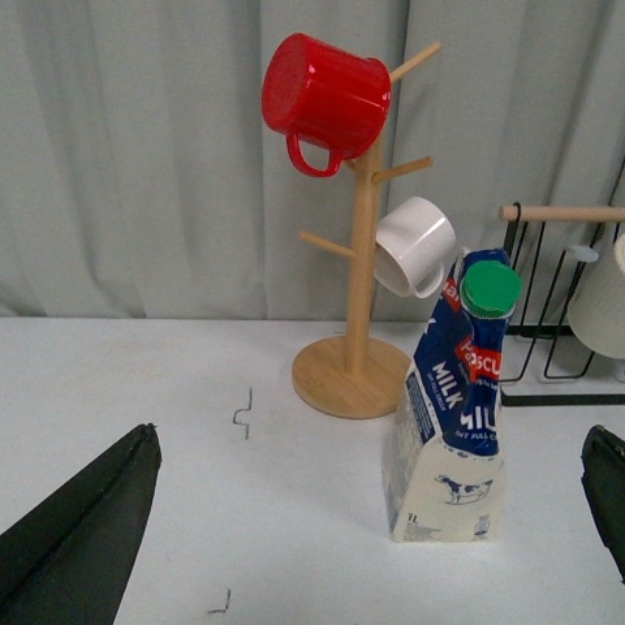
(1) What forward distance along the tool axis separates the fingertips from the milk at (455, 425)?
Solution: 0.158 meters
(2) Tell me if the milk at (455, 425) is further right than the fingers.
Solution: yep
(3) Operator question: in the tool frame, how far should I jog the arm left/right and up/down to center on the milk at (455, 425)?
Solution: right 0.075 meters, down 0.138 meters
